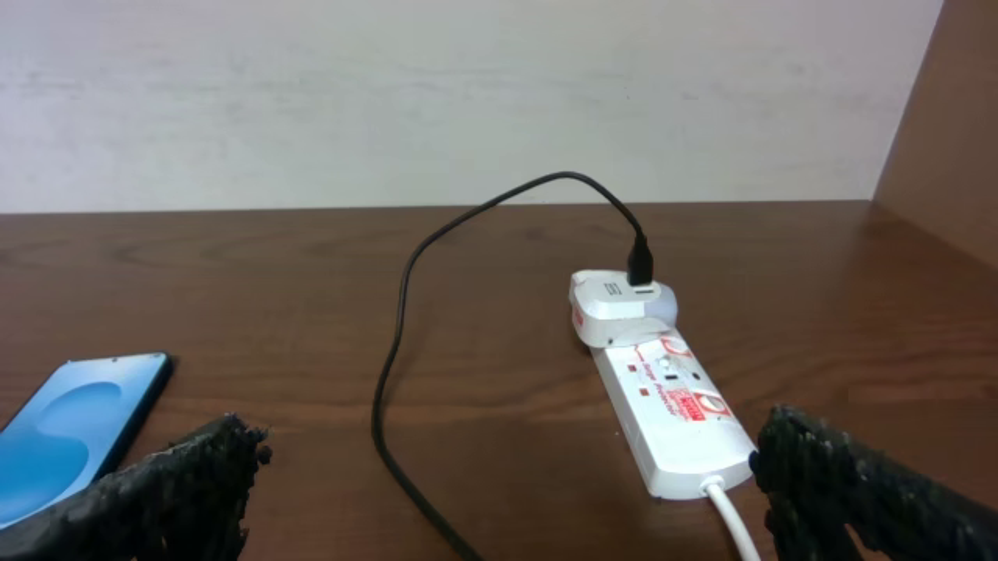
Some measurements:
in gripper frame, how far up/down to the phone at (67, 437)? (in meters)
Move the gripper 0.134 m down.
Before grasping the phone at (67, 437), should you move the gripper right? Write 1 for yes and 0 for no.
0
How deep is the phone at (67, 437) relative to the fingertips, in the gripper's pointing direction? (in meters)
Around 0.154 m to go.
